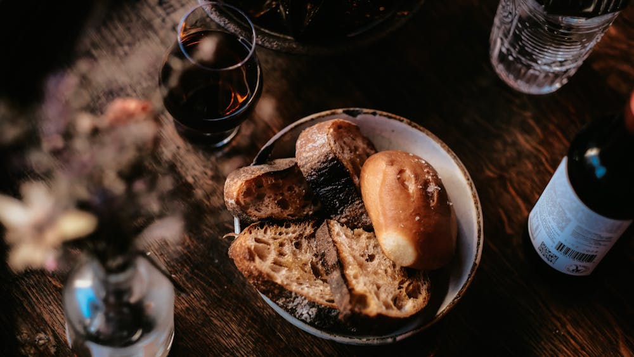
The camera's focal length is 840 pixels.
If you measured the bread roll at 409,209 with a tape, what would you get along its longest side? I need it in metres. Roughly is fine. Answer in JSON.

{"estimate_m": 0.10}

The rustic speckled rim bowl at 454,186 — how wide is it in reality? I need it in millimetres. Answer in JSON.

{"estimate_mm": 202}

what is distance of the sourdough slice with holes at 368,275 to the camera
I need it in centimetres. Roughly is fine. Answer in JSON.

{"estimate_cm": 69}

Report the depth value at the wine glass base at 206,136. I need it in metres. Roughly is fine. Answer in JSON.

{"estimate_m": 0.78}

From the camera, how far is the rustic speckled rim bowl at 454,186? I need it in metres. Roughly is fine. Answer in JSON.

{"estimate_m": 0.72}

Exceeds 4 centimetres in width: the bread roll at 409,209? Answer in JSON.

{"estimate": true}

